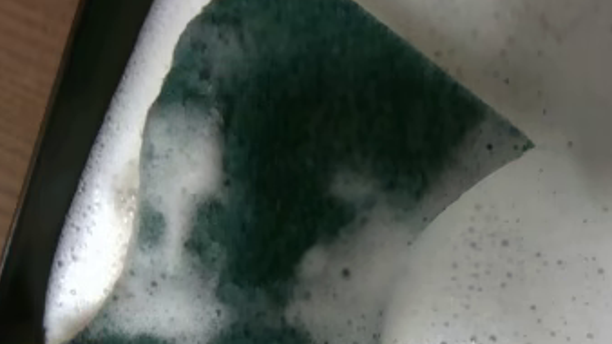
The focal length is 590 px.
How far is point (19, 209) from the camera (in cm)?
16.7
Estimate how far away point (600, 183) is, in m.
0.156
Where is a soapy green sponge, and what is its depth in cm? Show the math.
Pixel: (267, 243)
Edges: (140, 166), (384, 318)
Span in the image = √((384 − 140)² + (318 − 166)²) = 287 px
Actual span ≈ 6.8 cm
Depth = focal length × actual span / span in the image = 590 × 6.8 / 287 = 14.0 cm
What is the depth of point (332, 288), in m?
0.141
